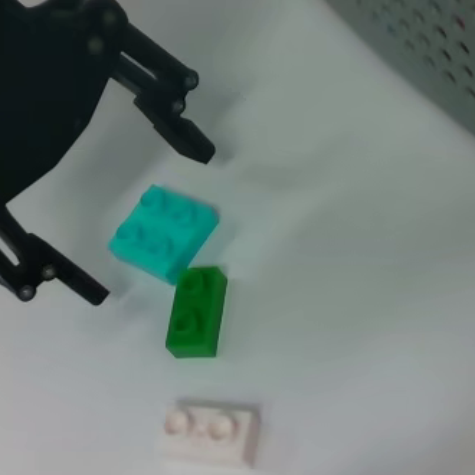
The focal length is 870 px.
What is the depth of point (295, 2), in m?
0.379
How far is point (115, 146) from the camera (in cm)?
37.4
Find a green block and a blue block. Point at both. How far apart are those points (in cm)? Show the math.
Green block: at (197, 313), depth ~ 30.2 cm
Blue block: at (169, 226), depth ~ 32.8 cm
Difference in the image plane ~ 3.2 cm
Depth difference = 32.8 - 30.2 = 2.6 cm
Total distance = sqrt(difference in the image plane**2 + depth difference**2) = sqrt(3.2**2 + 2.6**2) = 4.1 cm
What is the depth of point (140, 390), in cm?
30.5
